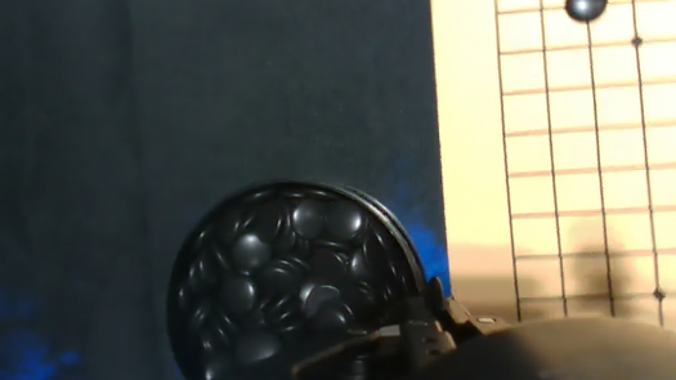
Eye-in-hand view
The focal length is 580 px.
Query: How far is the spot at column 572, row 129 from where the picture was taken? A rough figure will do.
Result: The depth is 12 inches.
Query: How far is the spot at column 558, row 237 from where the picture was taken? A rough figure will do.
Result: The depth is 12 inches.
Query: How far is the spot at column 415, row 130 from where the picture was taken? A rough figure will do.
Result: The depth is 13 inches.
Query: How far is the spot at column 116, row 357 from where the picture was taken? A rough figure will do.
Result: The depth is 14 inches.
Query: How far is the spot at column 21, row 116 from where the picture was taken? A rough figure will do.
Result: The depth is 14 inches.
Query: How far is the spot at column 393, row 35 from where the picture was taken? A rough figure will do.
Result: The depth is 13 inches.
